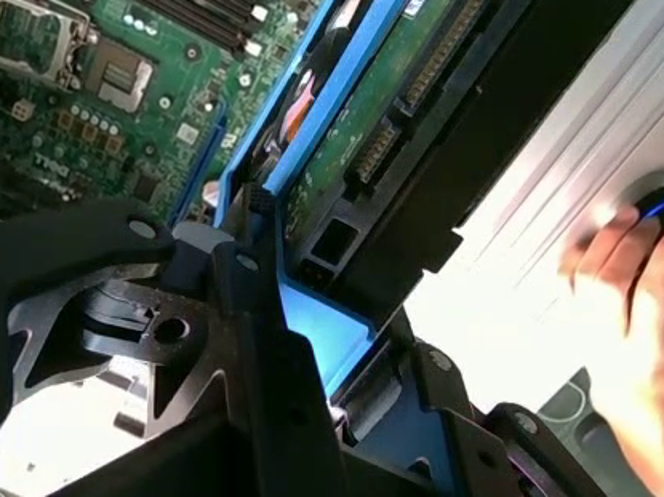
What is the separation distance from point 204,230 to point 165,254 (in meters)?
0.021

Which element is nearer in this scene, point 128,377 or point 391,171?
point 391,171

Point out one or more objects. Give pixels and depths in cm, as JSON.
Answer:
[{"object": "disk", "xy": [423, 93], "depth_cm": 12.1}]

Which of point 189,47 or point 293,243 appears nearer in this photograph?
point 293,243

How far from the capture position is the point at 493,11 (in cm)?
11.4

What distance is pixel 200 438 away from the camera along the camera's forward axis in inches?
3.06

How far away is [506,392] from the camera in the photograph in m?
0.565

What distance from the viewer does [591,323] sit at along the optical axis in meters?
0.477

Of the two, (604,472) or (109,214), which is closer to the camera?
(109,214)

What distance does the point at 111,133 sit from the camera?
0.442m

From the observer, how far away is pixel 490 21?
0.374 ft

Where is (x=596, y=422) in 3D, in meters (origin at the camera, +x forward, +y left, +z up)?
(0.727, -0.293, -0.196)

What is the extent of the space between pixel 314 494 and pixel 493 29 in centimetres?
8.3

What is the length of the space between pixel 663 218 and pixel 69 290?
445 millimetres

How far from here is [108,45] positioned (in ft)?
1.372

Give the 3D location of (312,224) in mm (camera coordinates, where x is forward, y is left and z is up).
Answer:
(133, 4, 5)

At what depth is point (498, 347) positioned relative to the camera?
546 mm

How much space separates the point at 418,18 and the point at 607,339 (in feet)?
1.333
